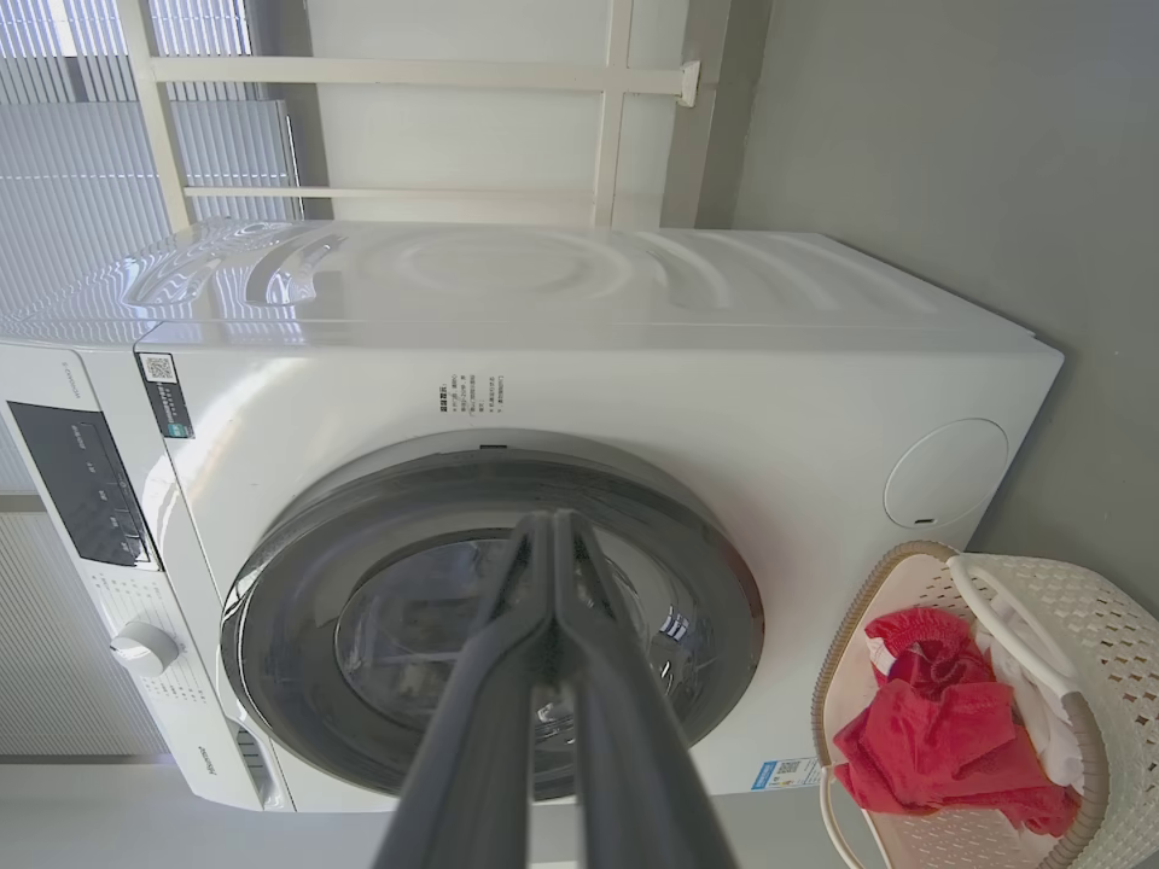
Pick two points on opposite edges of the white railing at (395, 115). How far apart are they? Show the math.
True size: about 73.7 cm
Edge pixels: (143, 115), (621, 115)
Size in pixels = 621 - 143 = 478 px
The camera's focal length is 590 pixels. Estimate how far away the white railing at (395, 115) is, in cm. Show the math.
Depth = focal length * true size / size in pixels = 590 * 73.7 / 478 = 91.0 cm
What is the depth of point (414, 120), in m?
1.006
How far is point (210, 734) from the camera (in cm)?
57.9
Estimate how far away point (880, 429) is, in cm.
42.9
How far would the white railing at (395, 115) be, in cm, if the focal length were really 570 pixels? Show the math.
Depth = focal length * true size / size in pixels = 570 * 73.7 / 478 = 87.9 cm
